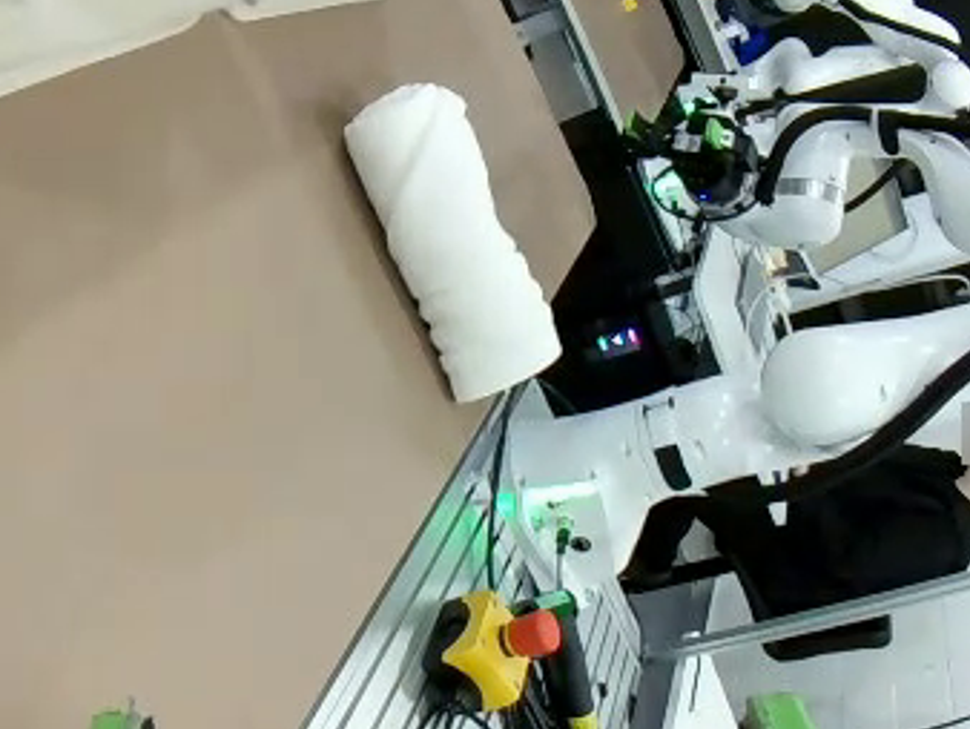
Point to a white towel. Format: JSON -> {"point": [451, 239]}
